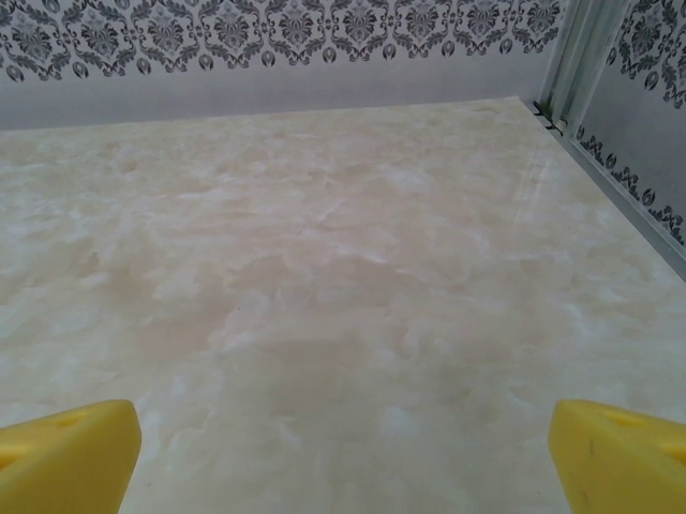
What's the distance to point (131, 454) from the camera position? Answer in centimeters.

9.1 cm

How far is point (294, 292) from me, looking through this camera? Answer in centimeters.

24.9 cm

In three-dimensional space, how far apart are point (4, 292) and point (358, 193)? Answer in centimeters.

24.2 cm

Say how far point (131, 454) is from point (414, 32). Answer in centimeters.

49.6 cm

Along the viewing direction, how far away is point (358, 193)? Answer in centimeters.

32.8 cm

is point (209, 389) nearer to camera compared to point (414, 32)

yes

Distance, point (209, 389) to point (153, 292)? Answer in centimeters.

8.3 cm

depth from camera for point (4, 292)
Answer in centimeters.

25.5 cm

